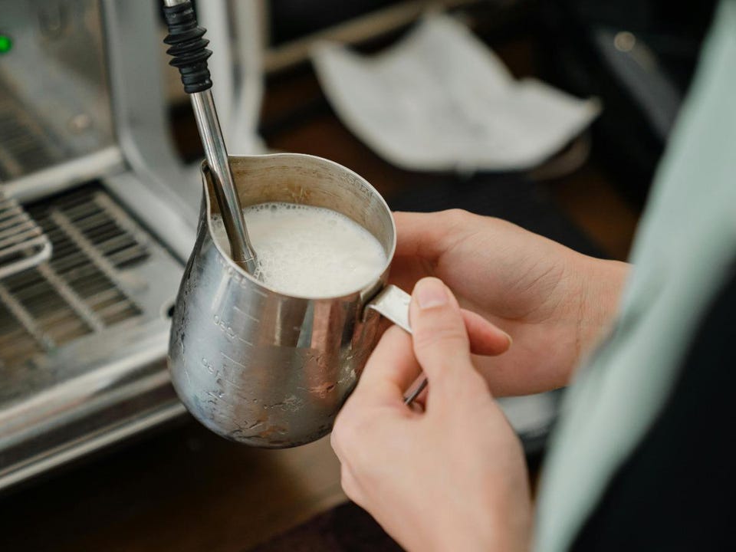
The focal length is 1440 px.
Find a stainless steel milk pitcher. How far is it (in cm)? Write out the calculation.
Position in the image: (271, 330)
Edge pixels: (241, 442), (324, 159)
Span in pixels = sqrt((324 - 241)^2 + (442 - 159)^2) = 295 px
Actual span: about 10.8 cm
Depth = focal length * actual span / span in pixels = 1440 * 10.8 / 295 = 52.7 cm
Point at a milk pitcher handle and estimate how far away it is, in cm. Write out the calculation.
Position in the image: (400, 318)
Edge pixels: (386, 286), (418, 395)
Span in pixels = sqrt((418 - 386)^2 + (395 - 286)^2) = 114 px
Actual span: about 4.1 cm
Depth = focal length * actual span / span in pixels = 1440 * 4.1 / 114 = 51.8 cm
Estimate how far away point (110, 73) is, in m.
0.775
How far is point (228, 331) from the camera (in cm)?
51.6
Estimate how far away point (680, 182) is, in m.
0.388
